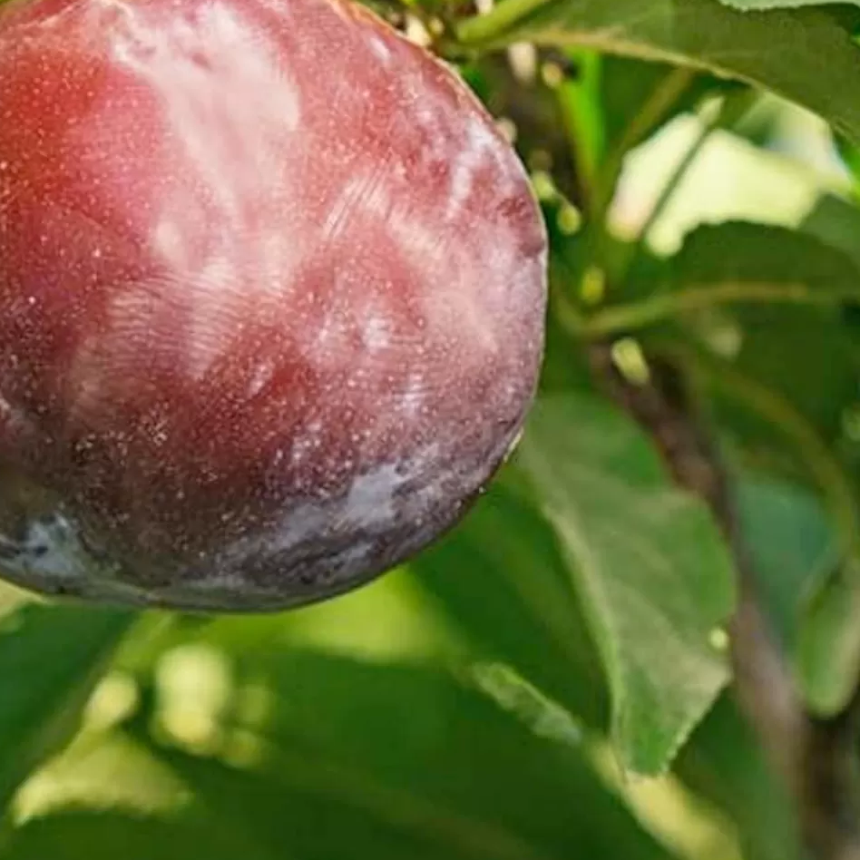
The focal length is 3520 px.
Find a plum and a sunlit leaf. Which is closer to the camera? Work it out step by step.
Plum: at (196, 290), depth ~ 28.0 cm
Sunlit leaf: at (636, 571), depth ~ 33.6 cm
Depths: 28.0 < 33.6
Closer to the camera: plum
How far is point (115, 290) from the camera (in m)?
0.280
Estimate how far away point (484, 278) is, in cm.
29.2
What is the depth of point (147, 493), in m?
0.284
